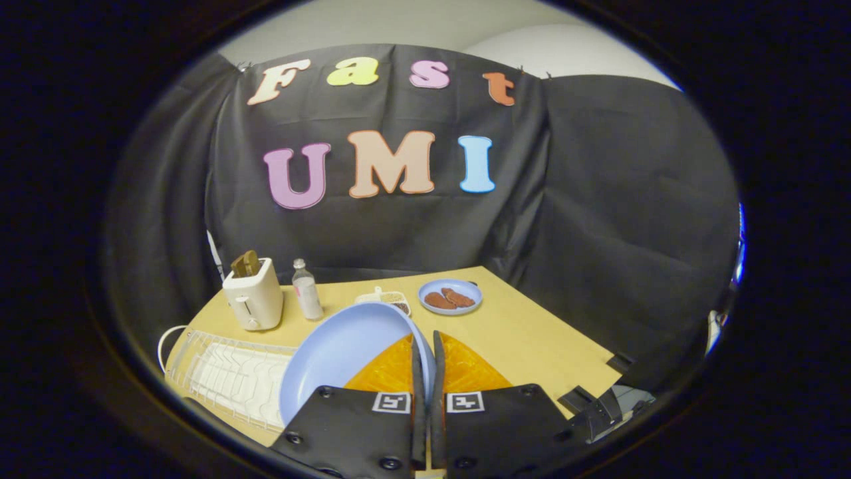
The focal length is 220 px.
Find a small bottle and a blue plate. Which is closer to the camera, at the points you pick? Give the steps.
Small bottle: pixel (302, 278), depth: about 45.7 cm
Blue plate: pixel (462, 287), depth: about 69.5 cm
Comparison: 45.7 < 69.5
Answer: small bottle
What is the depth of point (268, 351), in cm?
33.7
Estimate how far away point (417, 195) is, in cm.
83.9
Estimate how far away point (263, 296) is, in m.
0.40
